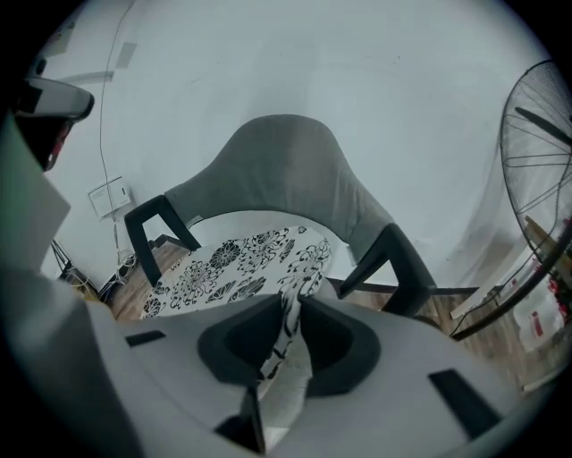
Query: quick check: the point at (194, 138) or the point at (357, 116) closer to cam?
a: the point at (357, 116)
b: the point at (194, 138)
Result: a: the point at (357, 116)
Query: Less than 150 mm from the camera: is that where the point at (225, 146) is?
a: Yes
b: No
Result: b: No
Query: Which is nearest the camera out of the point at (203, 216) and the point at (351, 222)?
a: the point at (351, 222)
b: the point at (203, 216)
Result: a: the point at (351, 222)
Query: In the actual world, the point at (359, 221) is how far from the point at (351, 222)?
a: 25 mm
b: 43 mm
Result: a: 25 mm
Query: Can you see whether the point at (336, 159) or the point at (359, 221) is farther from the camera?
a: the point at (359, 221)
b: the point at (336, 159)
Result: b: the point at (336, 159)
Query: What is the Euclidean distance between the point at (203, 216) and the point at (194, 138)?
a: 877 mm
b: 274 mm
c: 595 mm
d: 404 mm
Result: d: 404 mm
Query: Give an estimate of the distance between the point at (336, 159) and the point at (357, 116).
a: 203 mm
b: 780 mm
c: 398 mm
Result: a: 203 mm
